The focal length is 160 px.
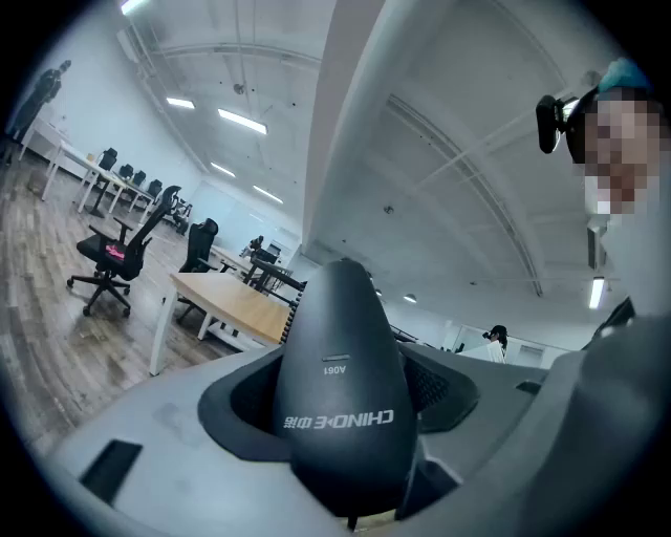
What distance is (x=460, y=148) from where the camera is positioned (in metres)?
1.387

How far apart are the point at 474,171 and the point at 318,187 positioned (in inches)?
82.47

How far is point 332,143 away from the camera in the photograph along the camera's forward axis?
43.96 inches

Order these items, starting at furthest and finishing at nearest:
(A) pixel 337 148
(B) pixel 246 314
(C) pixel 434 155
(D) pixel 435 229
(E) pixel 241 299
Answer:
1. (D) pixel 435 229
2. (C) pixel 434 155
3. (A) pixel 337 148
4. (E) pixel 241 299
5. (B) pixel 246 314

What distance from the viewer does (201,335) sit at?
1163 mm

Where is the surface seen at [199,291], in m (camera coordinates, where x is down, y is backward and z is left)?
(0.126, -0.667, 0.731)

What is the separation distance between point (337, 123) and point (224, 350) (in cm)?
221.1

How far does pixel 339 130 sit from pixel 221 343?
2250 mm

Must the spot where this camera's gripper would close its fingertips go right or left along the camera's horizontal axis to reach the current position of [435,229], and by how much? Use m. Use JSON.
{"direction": "right", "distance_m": 2.048}

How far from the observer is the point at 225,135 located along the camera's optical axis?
10.452 feet

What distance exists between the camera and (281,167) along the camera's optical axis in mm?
4146

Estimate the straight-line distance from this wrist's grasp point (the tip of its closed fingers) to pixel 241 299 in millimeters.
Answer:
1090

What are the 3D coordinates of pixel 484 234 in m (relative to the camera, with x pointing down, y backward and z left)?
(-0.617, -2.332, -2.742)

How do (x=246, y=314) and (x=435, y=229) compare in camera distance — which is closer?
(x=246, y=314)

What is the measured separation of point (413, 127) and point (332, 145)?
52.07 inches

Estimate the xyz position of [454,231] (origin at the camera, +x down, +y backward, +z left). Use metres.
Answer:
(-0.731, -2.771, -2.343)

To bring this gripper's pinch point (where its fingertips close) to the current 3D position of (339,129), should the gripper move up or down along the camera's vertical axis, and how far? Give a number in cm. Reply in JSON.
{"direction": "up", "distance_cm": 111.9}

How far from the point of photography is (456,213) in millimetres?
2397

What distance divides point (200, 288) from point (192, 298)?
76 millimetres

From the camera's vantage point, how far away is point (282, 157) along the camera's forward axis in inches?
145.97

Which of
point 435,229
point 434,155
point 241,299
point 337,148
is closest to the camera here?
point 241,299

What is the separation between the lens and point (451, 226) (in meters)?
2.714

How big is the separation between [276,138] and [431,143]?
3416 millimetres

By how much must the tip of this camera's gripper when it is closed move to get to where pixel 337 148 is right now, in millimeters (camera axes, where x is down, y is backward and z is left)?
(-1168, -1172, 29)

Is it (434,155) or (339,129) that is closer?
(339,129)

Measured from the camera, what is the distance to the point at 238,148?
367.4 cm
